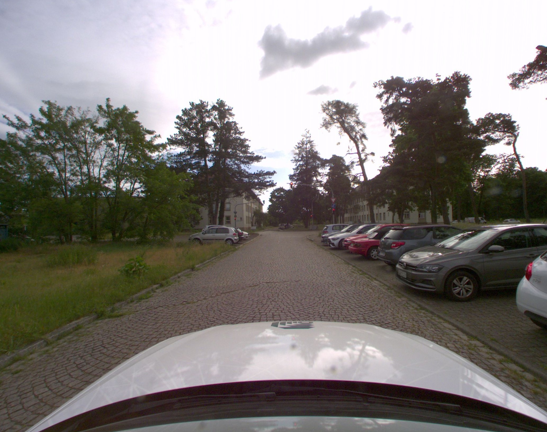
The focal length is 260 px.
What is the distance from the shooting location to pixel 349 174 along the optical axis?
128 feet

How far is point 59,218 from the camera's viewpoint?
63.7 feet

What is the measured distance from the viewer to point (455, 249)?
5.11 meters

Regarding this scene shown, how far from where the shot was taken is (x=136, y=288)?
642 centimetres

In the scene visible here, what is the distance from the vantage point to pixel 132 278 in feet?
22.8

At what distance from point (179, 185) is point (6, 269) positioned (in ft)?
30.4

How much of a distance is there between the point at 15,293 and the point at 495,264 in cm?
1029

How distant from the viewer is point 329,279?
6.91 metres

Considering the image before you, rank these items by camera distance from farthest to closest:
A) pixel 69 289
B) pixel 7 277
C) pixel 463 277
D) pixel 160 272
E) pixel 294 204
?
pixel 294 204 → pixel 7 277 → pixel 160 272 → pixel 69 289 → pixel 463 277

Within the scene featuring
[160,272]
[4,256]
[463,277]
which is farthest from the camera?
[4,256]

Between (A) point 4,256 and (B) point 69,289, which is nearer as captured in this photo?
(B) point 69,289

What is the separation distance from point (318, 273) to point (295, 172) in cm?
6039

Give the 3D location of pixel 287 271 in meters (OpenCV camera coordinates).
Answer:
(0.48, 1.78, 8.29)

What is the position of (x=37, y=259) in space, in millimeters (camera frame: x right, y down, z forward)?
(-10850, 2018, 12547)

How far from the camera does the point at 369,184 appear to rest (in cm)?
2133

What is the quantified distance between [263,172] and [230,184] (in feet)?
21.0

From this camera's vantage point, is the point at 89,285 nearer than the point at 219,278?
Yes

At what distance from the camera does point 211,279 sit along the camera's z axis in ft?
25.0

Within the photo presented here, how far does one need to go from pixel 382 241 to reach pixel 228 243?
10728 mm

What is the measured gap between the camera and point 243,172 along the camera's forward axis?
3843 cm

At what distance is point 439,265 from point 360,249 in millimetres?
5637

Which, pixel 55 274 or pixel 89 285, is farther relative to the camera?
pixel 55 274

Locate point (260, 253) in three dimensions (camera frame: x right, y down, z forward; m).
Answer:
(-0.65, 1.96, 13.76)
